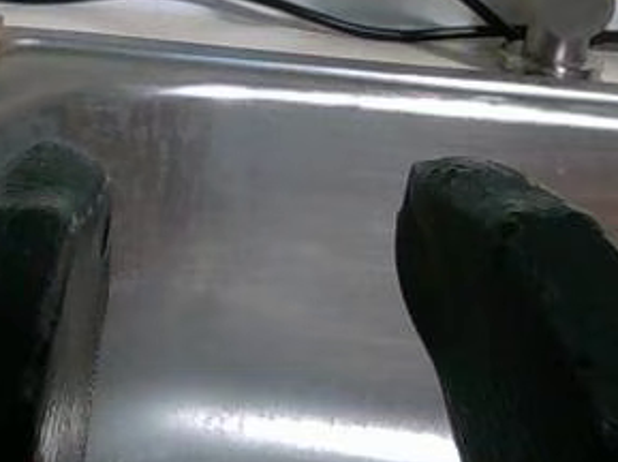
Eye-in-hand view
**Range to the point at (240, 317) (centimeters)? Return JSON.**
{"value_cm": 40}

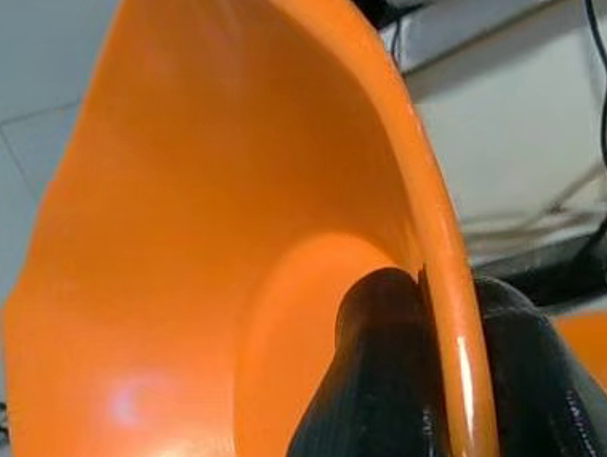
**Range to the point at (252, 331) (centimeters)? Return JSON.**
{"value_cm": 19}

